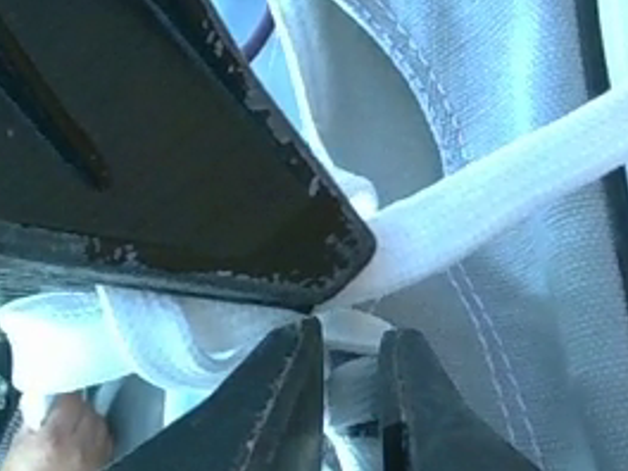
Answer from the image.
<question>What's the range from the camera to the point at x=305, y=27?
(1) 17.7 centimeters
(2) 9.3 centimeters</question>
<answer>1</answer>
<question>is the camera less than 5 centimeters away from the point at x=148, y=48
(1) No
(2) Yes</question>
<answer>1</answer>
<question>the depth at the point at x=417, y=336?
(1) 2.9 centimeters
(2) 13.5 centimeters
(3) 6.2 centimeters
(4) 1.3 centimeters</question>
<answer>2</answer>
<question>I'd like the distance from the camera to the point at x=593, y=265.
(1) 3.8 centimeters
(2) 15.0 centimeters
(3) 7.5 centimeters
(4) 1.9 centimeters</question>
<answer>2</answer>
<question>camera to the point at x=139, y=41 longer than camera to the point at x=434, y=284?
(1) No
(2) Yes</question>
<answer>1</answer>
